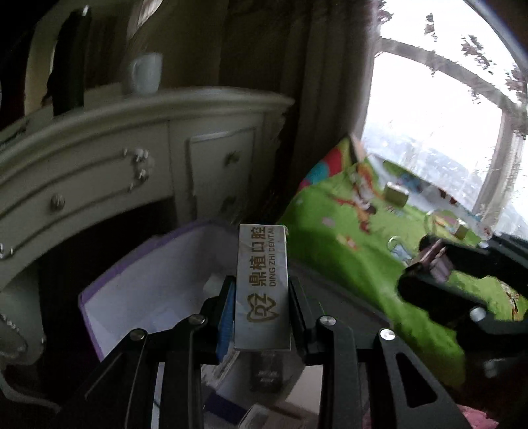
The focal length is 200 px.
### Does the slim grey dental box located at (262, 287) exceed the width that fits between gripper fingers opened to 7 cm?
Nope.

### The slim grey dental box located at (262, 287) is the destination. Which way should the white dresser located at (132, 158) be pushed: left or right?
right

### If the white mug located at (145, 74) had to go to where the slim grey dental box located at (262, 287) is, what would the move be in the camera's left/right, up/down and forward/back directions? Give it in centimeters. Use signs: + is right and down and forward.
[+21.5, +31.9, -14.0]

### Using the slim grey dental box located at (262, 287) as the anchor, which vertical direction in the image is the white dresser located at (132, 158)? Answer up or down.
up

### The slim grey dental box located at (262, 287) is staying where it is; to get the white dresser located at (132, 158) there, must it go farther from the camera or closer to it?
closer

